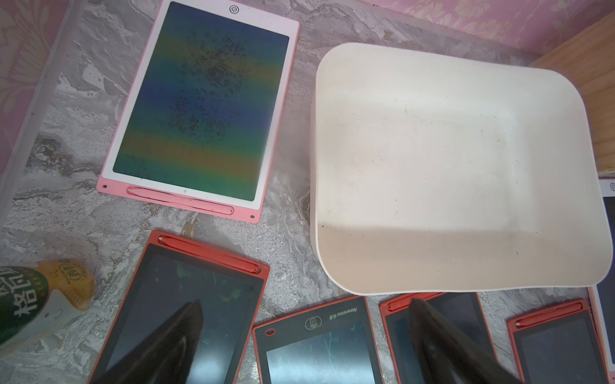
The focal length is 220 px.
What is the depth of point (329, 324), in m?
0.264
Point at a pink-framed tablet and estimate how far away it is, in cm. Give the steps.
Position in the image: (200, 103)
Opposite edges: (131, 89), (279, 119)
Span in the image = √((279 - 131)² + (119 - 89)²) = 151 px
Real span ≈ 18.9 cm
Depth = focal length · real span / span in the image = 220 · 18.9 / 151 = 27.5 cm
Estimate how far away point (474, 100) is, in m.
0.340
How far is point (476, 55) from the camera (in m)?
0.372
